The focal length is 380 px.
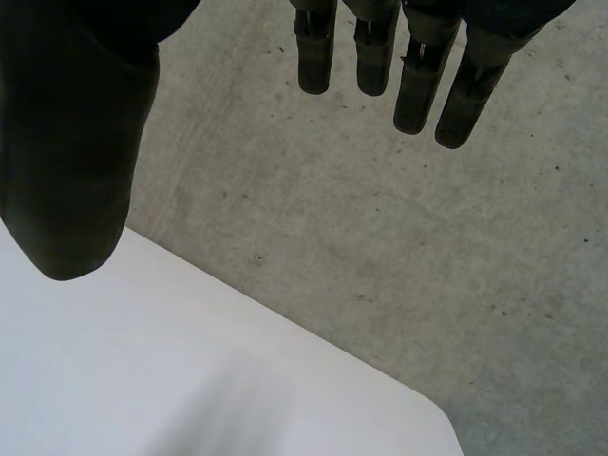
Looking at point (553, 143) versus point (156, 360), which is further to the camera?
point (553, 143)

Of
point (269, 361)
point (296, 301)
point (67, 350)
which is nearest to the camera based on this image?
point (67, 350)

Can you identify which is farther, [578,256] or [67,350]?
[578,256]

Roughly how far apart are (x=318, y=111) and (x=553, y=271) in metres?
0.486

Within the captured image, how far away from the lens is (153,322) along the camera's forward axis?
530 millimetres

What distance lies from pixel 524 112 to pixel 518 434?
0.578 metres

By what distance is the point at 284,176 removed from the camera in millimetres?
675

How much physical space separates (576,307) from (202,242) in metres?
0.674

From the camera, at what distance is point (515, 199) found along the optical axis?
62.5 cm

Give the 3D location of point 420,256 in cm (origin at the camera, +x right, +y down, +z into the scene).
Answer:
(21.2, 5.7, 66.2)

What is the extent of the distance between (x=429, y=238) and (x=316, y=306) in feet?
0.784

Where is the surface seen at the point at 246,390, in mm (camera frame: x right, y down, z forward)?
(-72, 220, 493)

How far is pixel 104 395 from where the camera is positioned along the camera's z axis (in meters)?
0.394

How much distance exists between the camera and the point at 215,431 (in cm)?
41.6

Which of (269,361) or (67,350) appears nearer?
(67,350)

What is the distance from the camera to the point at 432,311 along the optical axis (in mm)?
673

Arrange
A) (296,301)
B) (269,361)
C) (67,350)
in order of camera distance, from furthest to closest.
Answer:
(296,301) → (269,361) → (67,350)

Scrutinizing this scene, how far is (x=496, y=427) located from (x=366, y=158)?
1.813 feet

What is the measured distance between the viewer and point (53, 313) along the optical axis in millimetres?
459

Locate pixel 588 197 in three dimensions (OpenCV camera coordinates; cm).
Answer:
(47.2, -4.6, 60.8)

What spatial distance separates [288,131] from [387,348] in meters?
0.436

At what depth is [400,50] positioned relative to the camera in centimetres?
61.4

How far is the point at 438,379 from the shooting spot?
0.690 metres
